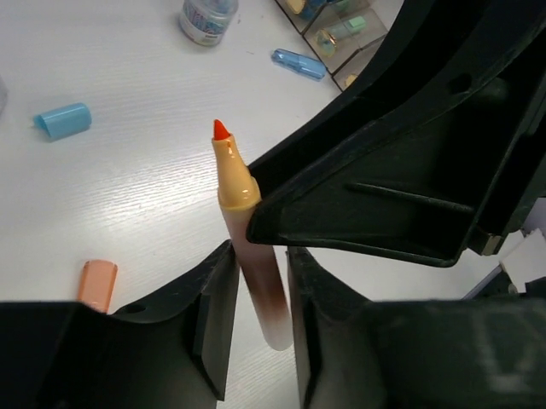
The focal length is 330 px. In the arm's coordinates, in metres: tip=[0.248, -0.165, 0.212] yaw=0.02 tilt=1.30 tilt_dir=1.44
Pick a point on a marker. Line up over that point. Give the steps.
Marker: pixel (240, 196)
Spot straight below the gripper: (262, 245)
Error right in the picture ≈ -0.026 m
Error up in the picture ≈ 0.005 m
Picture right, in the arm's axes = (cos(yaw), sin(yaw)) = (cos(0.02), sin(0.02)) = (1.000, 0.020)
Picture up, in the arm's axes = (-sin(yaw), cos(yaw)) = (-0.020, 1.000)
Move = error right * picture right + error up * picture up = -0.026 * (1.000, 0.020) + 0.005 * (-0.020, 1.000) = (-0.026, 0.004) m
New position = tip + move = (0.248, -0.165) + (-0.026, 0.004) = (0.222, -0.161) m
Distance to move = sqrt((-0.026)^2 + 0.004^2) = 0.026 m
Already lined up (within 0.02 m)? 0.026 >= 0.02, so no
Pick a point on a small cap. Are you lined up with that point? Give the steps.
Small cap: pixel (61, 123)
Spot straight below the gripper: (262, 245)
Error right in the picture ≈ -0.117 m
Error up in the picture ≈ 0.142 m
Picture right, in the arm's axes = (cos(yaw), sin(yaw)) = (cos(0.02), sin(0.02)) = (1.000, 0.020)
Picture up, in the arm's axes = (-sin(yaw), cos(yaw)) = (-0.020, 1.000)
Move = error right * picture right + error up * picture up = -0.117 * (1.000, 0.020) + 0.142 * (-0.020, 1.000) = (-0.120, 0.140) m
New position = tip + move = (0.248, -0.165) + (-0.120, 0.140) = (0.128, -0.025) m
Distance to move = sqrt((-0.120)^2 + 0.140^2) = 0.184 m
Lined up (within 0.02 m)? 0.184 >= 0.02, so no
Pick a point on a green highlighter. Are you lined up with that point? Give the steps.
Green highlighter: pixel (328, 37)
Spot straight below the gripper: (262, 245)
Error right in the picture ≈ 0.174 m
Error up in the picture ≈ 0.368 m
Picture right, in the arm's axes = (cos(yaw), sin(yaw)) = (cos(0.02), sin(0.02)) = (1.000, 0.020)
Picture up, in the arm's axes = (-sin(yaw), cos(yaw)) = (-0.020, 1.000)
Move = error right * picture right + error up * picture up = 0.174 * (1.000, 0.020) + 0.368 * (-0.020, 1.000) = (0.167, 0.371) m
New position = tip + move = (0.248, -0.165) + (0.167, 0.371) = (0.415, 0.206) m
Distance to move = sqrt(0.167^2 + 0.371^2) = 0.407 m
Lined up (within 0.02 m)? 0.407 >= 0.02, so no
